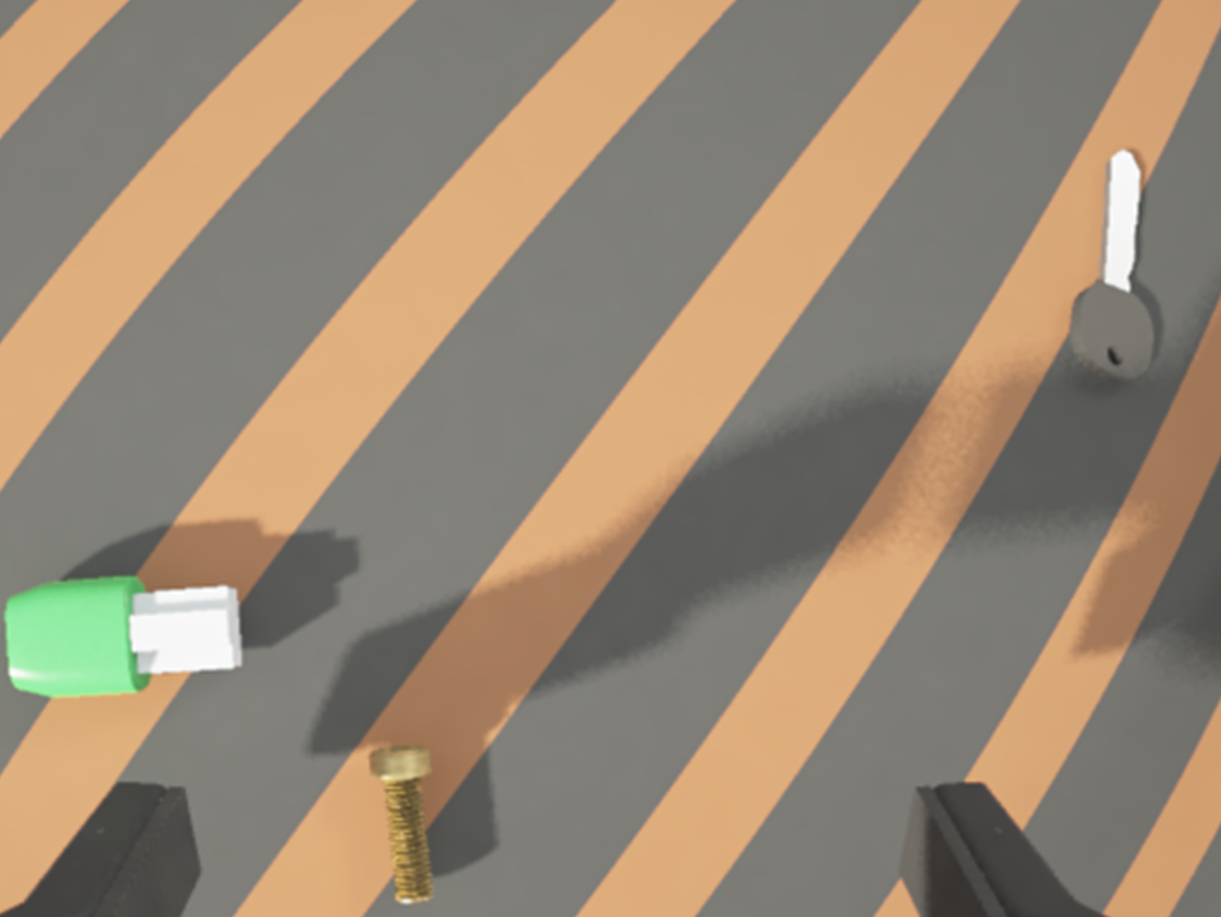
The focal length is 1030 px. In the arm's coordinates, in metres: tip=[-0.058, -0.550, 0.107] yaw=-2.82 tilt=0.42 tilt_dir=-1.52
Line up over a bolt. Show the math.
Bolt: pixel (406, 816)
Where the gripper would land: (530, 807)
Gap right in the image ≈ -0.020 m
Gap up in the image ≈ -0.001 m
Image right, in the arm's axes = (cos(yaw), sin(yaw)) = (cos(-2.82), sin(-2.82)) = (-0.949, -0.316)
Image up, in the arm's axes = (-sin(yaw), cos(yaw)) = (0.316, -0.949)
Move = gap right · image right + gap up · image up = -0.020 · (-0.949, -0.316) + (-0.001) · (0.316, -0.949) = (0.019, 0.007) m
Goal = tip + move = (-0.058, -0.550) + (0.019, 0.007) = (-0.039, -0.543) m
Length of the move = √(0.019² + 0.007²) = 0.02025 m
Lined up before the move (within 0.02 m)? 0.02025 ≥ 0.02, so no
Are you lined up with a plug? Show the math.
Plug: pixel (117, 635)
Where the gripper would land: (530, 807)
Gap right in the image ≈ -0.062 m
Gap up in the image ≈ 0.026 m
Image right, in the arm's axes = (cos(yaw), sin(yaw)) = (cos(-2.82), sin(-2.82)) = (-0.949, -0.316)
Image up, in the arm's axes = (-sin(yaw), cos(yaw)) = (0.316, -0.949)
Move = gap right · image right + gap up · image up = -0.062 · (-0.949, -0.316) + 0.026 · (0.316, -0.949) = (0.067, -0.005) m
Goal = tip + move = (-0.058, -0.550) + (0.067, -0.005) = (0.009, -0.555) m
Length of the move = √(0.067² + (-0.005)²) = 0.067 m
Lined up (within 0.02 m)? 0.067 ≥ 0.02, so no
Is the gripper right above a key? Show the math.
Key: pixel (1111, 298)
Where the gripper would land: (530, 807)
Gap right in the image ≈ 0.111 m
Gap up in the image ≈ 0.090 m
Image right, in the arm's axes = (cos(yaw), sin(yaw)) = (cos(-2.82), sin(-2.82)) = (-0.949, -0.316)
Image up, in the arm's axes = (-sin(yaw), cos(yaw)) = (0.316, -0.949)
Move = gap right · image right + gap up · image up = 0.111 · (-0.949, -0.316) + 0.090 · (0.316, -0.949) = (-0.077, -0.120) m
Goal = tip + move = (-0.058, -0.550) + (-0.077, -0.120) = (-0.135, -0.670) m
Length of the move = √((-0.077)² + (-0.120)²) = 0.143 m
Lined up (within 0.02 m)? 0.143 ≥ 0.02, so no
